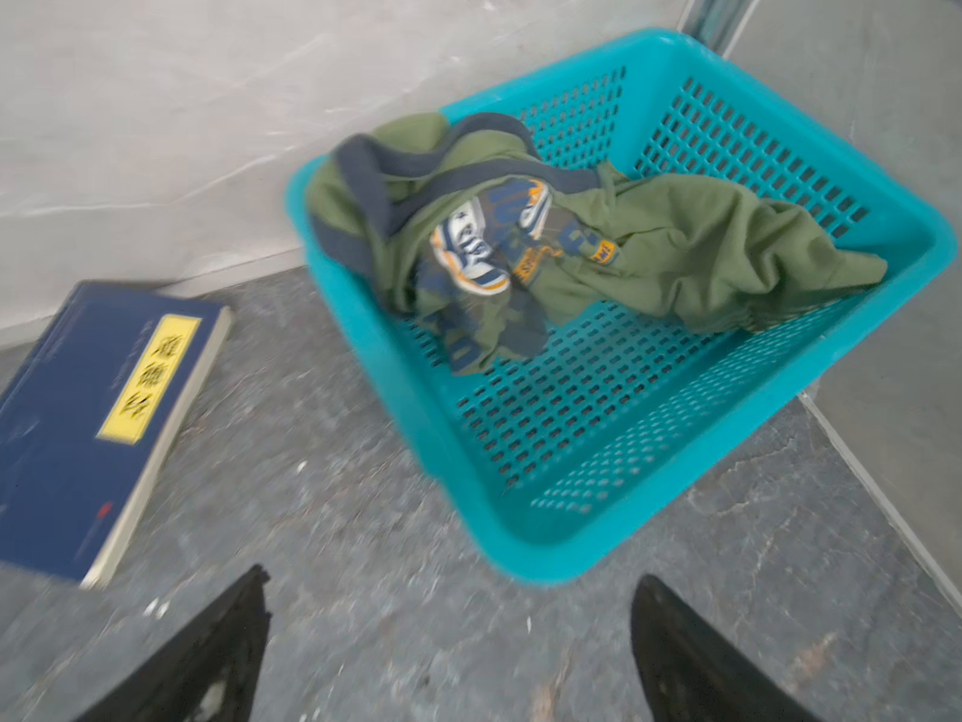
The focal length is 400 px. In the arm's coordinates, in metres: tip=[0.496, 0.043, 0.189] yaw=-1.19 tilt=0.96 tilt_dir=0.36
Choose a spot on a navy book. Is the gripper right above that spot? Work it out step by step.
Navy book: at (38, 502)
Where the gripper would land: (443, 591)
Error right in the image: about -0.254 m
Error up in the image: about 0.049 m
Image right, in the arm's axes = (cos(yaw), sin(yaw)) = (cos(-1.19), sin(-1.19)) = (0.372, -0.928)
Image up, in the arm's axes = (-sin(yaw), cos(yaw)) = (0.928, 0.372)
Move = error right * image right + error up * image up = -0.254 * (0.372, -0.928) + 0.049 * (0.928, 0.372) = (-0.049, 0.254) m
New position = tip + move = (0.496, 0.043) + (-0.049, 0.254) = (0.447, 0.297) m
Length of the move = sqrt((-0.049)^2 + 0.254^2) = 0.259 m
Lined up (within 0.02 m)? 0.259 >= 0.02, so no
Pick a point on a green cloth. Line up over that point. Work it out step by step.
Green cloth: at (534, 242)
Where the gripper would land: (443, 591)
Error right in the image: about 0.066 m
Error up in the image: about 0.211 m
Image right, in the arm's axes = (cos(yaw), sin(yaw)) = (cos(-1.19), sin(-1.19)) = (0.372, -0.928)
Image up, in the arm's axes = (-sin(yaw), cos(yaw)) = (0.928, 0.372)
Move = error right * image right + error up * image up = 0.066 * (0.372, -0.928) + 0.211 * (0.928, 0.372) = (0.220, 0.017) m
New position = tip + move = (0.496, 0.043) + (0.220, 0.017) = (0.716, 0.060) m
Length of the move = sqrt(0.220^2 + 0.017^2) = 0.221 m
Already lined up (within 0.02 m)? 0.221 >= 0.02, so no
